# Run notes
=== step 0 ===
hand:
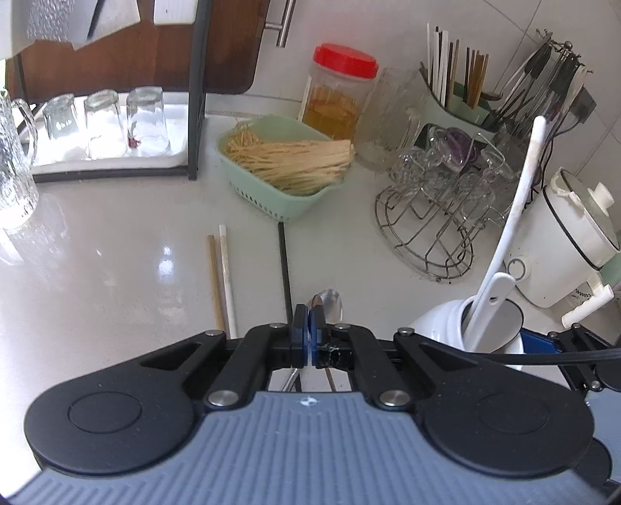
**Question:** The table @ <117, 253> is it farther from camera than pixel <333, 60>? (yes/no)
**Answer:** no

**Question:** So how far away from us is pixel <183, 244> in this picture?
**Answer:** ~28.1 cm

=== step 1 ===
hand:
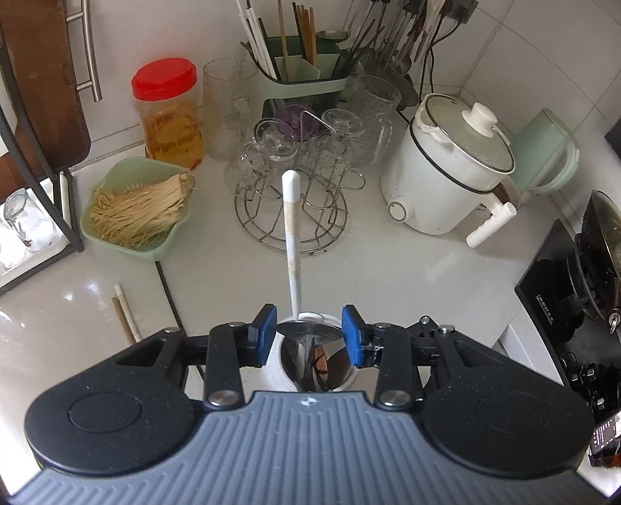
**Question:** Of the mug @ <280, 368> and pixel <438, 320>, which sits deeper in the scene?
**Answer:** pixel <438, 320>

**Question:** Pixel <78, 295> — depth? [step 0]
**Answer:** ~21.1 cm

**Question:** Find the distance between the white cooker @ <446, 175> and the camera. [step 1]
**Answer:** ~35.8 cm

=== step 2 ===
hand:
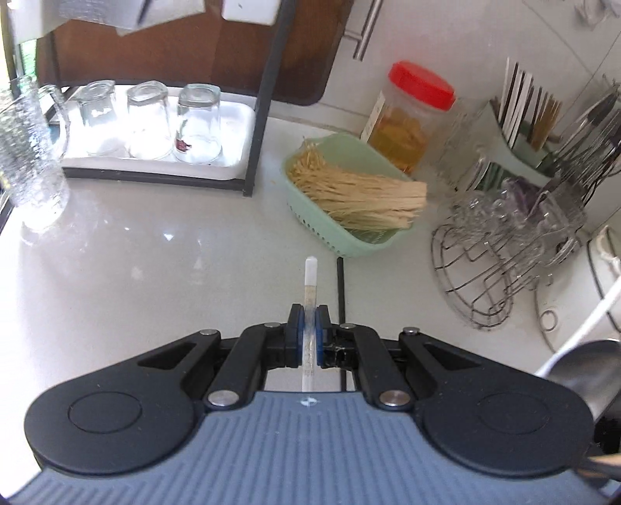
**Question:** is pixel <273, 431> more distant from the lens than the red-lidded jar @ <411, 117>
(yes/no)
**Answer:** no

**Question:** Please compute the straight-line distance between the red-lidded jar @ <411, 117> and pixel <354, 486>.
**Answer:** ~36.5 cm

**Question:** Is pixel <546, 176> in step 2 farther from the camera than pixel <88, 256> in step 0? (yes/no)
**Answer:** yes

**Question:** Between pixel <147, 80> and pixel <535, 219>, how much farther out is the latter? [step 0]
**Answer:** ~5.6 cm

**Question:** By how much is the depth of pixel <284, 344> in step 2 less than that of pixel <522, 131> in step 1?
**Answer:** 44.1 cm

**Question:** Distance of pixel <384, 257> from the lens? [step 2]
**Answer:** ~33.8 cm

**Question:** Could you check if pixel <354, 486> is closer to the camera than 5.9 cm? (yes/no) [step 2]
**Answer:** yes

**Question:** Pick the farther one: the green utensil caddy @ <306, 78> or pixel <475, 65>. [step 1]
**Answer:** pixel <475, 65>

